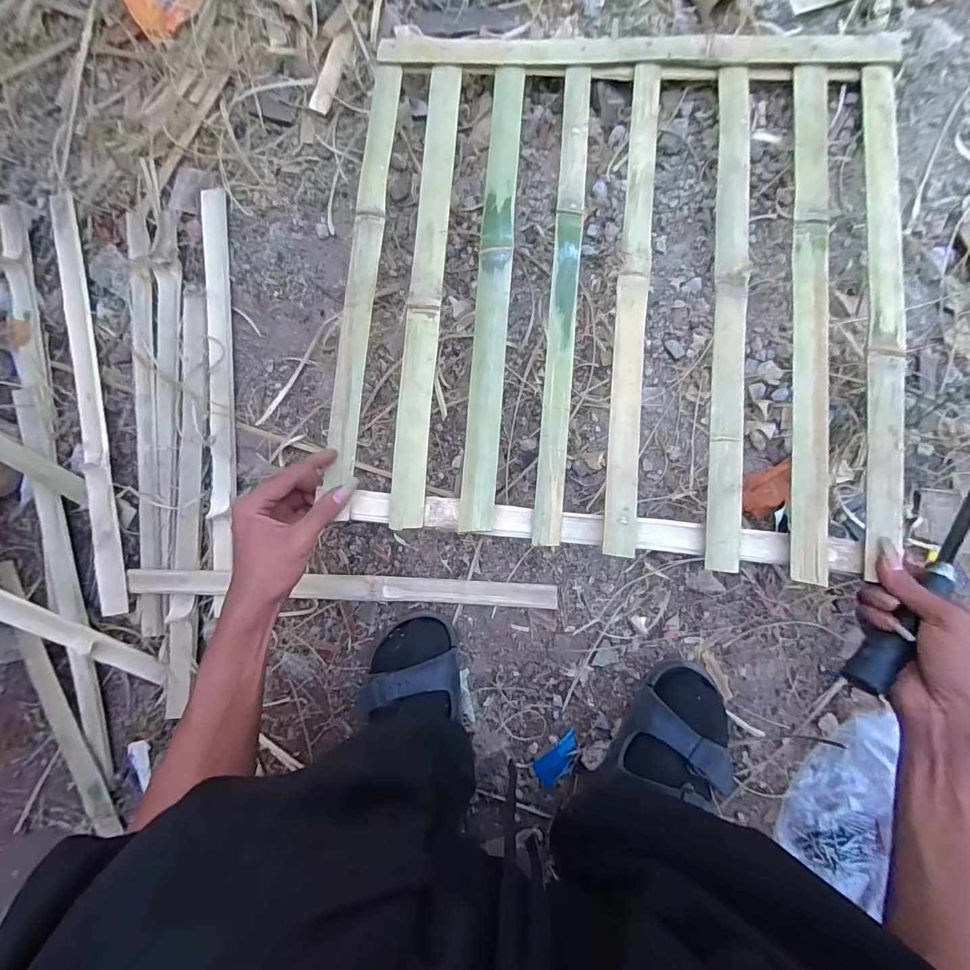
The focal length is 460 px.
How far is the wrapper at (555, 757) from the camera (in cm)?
50.2
